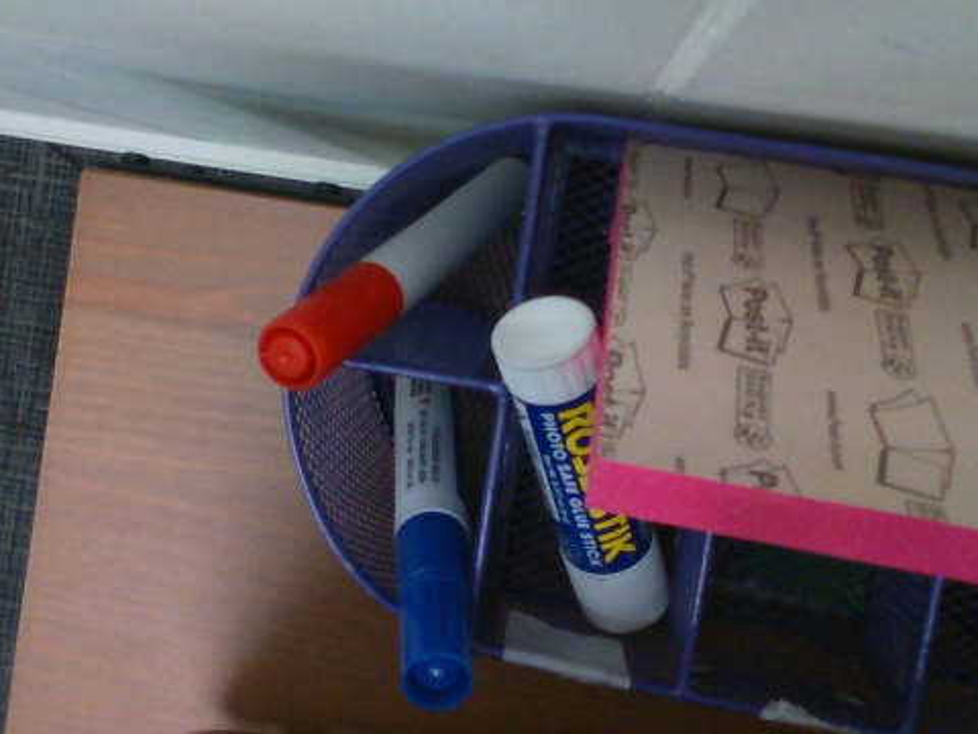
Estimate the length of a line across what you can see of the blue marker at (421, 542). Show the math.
Real size ~ 1.5 cm
Edge pixels: (396, 543), (467, 542)
Apparent size = sqrt((467 - 396)**2 + (543 - 542)**2) = 71 px
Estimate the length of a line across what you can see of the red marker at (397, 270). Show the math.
Real size ~ 1.4 cm
Edge pixels: (379, 246), (419, 298)
Apparent size = sqrt((419 - 379)**2 + (298 - 246)**2) = 66 px
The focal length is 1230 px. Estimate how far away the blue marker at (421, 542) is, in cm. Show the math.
Distance = focal length * real size / apparent size = 1230 * 1.5 / 71 = 26.0 cm
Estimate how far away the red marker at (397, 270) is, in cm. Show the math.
Distance = focal length * real size / apparent size = 1230 * 1.4 / 66 = 26.1 cm
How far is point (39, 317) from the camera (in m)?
1.165
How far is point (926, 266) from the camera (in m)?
0.242
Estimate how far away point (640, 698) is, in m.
0.345
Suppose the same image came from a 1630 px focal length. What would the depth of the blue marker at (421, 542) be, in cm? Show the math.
Distance = focal length * real size / apparent size = 1630 * 1.5 / 71 = 34.4 cm
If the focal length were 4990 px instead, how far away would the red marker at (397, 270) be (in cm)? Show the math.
Distance = focal length * real size / apparent size = 4990 * 1.4 / 66 = 105.8 cm
